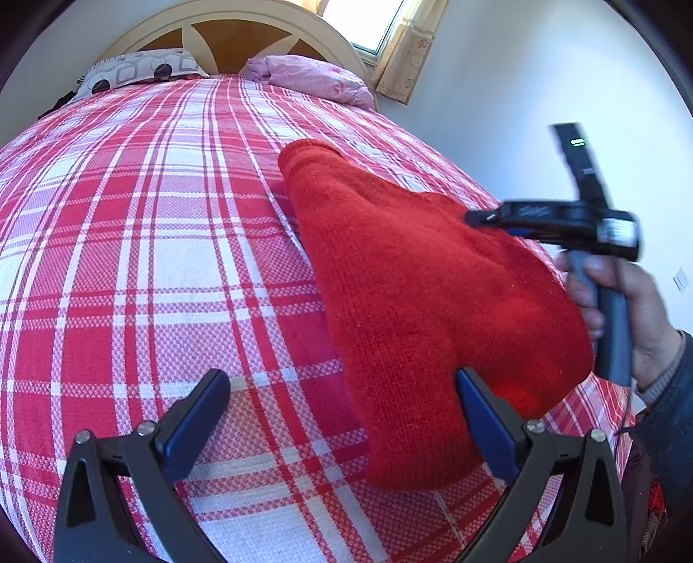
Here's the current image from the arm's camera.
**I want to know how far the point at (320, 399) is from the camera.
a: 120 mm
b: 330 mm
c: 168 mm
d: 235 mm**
a

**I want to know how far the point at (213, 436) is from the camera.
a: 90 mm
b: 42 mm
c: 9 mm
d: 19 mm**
a

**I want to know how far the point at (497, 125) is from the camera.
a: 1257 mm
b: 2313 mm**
a

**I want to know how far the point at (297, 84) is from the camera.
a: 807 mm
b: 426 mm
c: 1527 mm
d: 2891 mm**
a

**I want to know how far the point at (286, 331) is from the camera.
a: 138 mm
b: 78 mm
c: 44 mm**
a

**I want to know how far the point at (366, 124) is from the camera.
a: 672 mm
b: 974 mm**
a

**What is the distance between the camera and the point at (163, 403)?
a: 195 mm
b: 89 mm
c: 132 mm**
b

